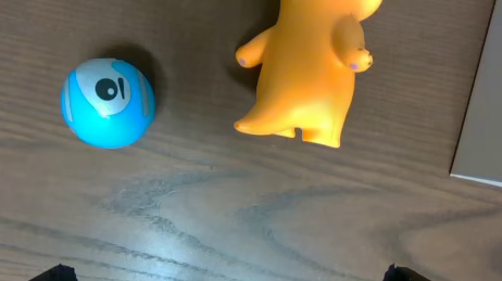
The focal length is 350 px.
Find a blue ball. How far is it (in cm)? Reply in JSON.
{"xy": [108, 97], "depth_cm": 20.7}
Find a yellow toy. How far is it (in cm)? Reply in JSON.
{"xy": [310, 51], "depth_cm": 20.9}
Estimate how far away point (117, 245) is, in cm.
27.3
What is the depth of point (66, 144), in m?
0.265
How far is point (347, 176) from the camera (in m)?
0.279
